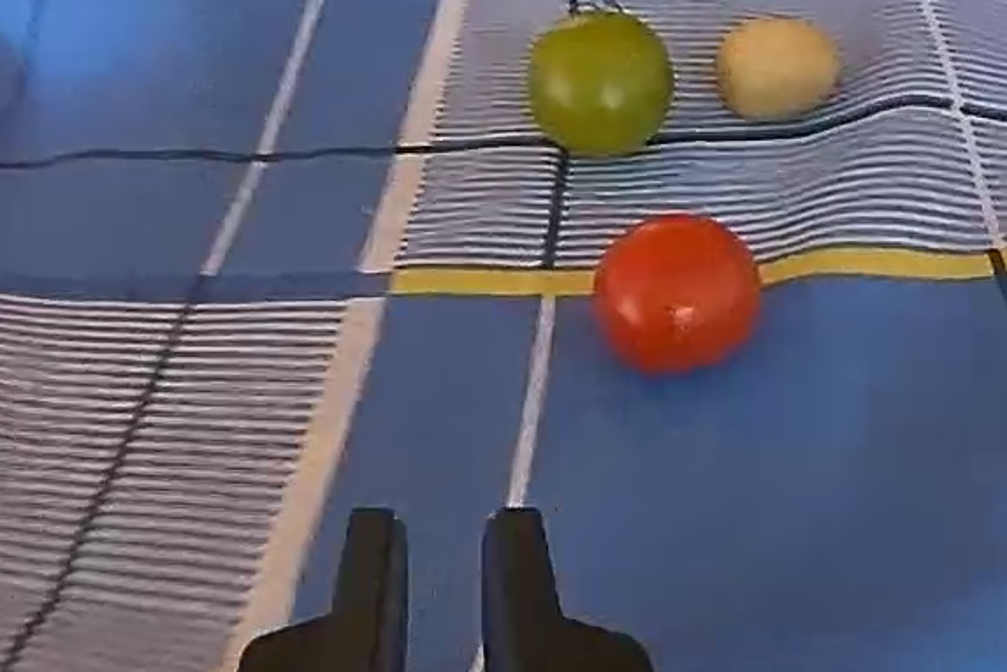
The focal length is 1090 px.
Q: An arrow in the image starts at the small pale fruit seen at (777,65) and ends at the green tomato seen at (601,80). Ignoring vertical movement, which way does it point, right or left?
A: left
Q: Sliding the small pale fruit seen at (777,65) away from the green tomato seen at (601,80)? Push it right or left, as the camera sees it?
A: right
